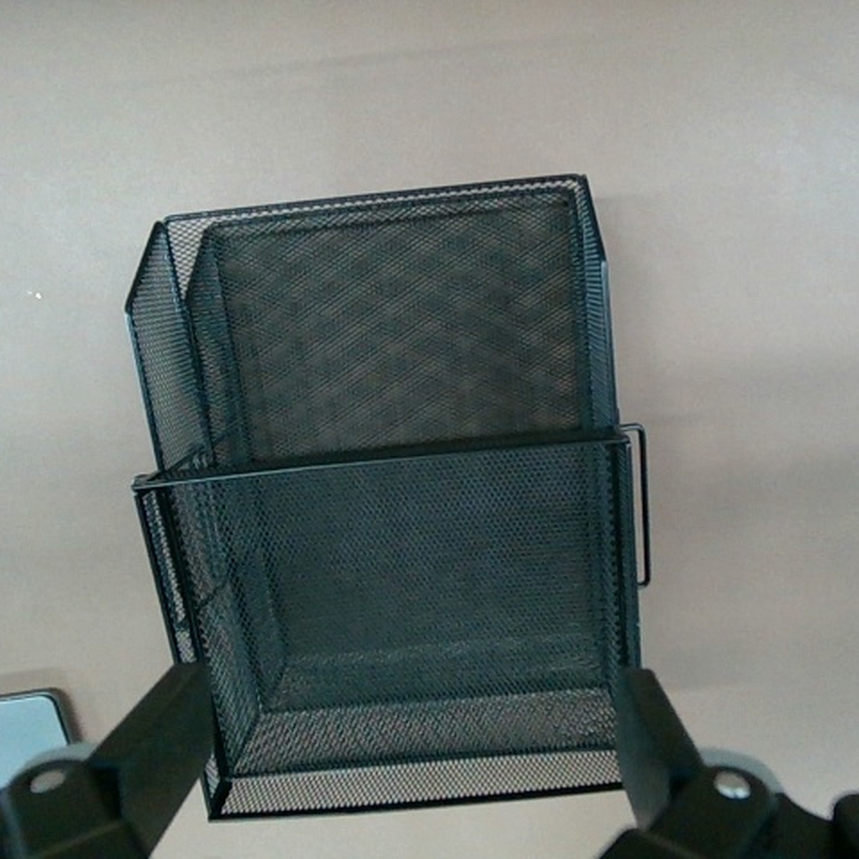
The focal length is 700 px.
How far in the gripper's pointing direction does the basket at x=387, y=500 lie beyond the fingertips? Reply in plain English. Answer: 33.4 cm or so.
Estimate how far the basket at x=387, y=500 sits to the left or right of the gripper tips. Reply in plain English. Answer: I'd say 4.3 cm left.
